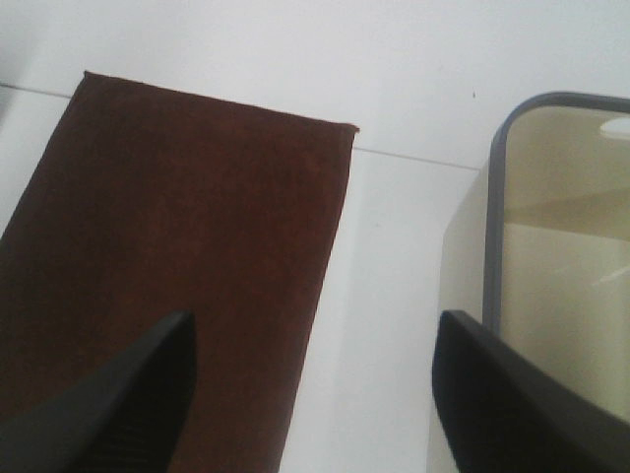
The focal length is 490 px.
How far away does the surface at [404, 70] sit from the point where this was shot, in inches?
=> The depth is 22.0 in.
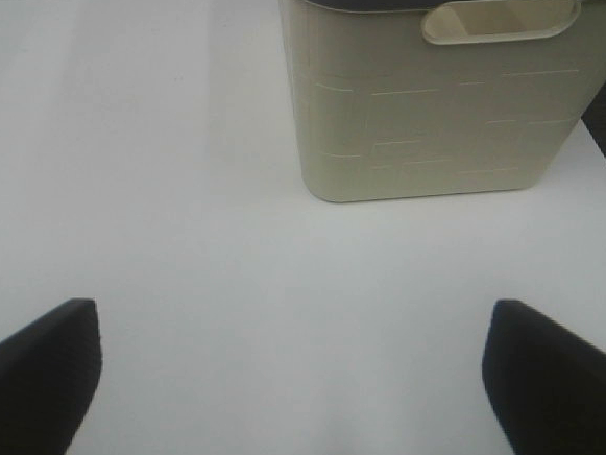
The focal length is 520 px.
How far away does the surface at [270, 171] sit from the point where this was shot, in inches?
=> The depth is 18.7 in.
